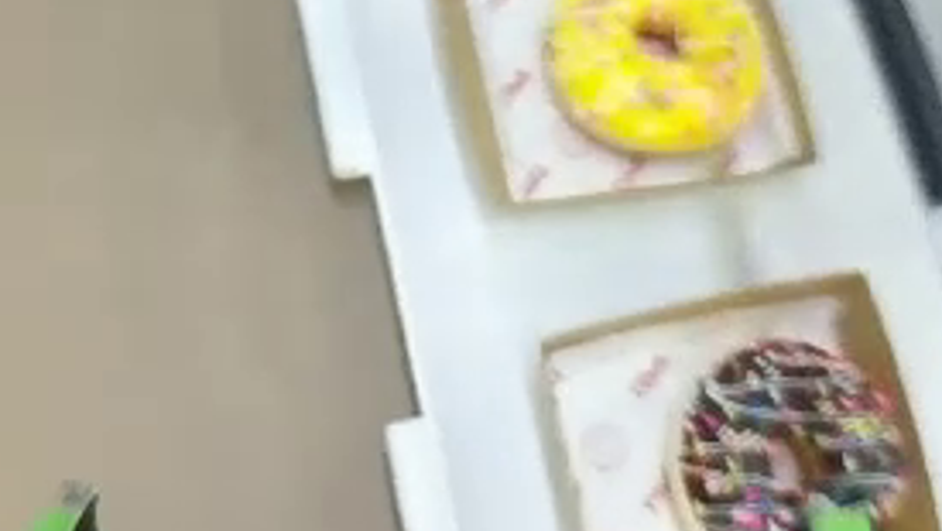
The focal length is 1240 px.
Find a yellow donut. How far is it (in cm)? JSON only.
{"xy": [655, 46], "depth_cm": 50.3}
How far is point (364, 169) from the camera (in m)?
0.476
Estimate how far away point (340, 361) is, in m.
0.474
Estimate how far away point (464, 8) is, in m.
0.521
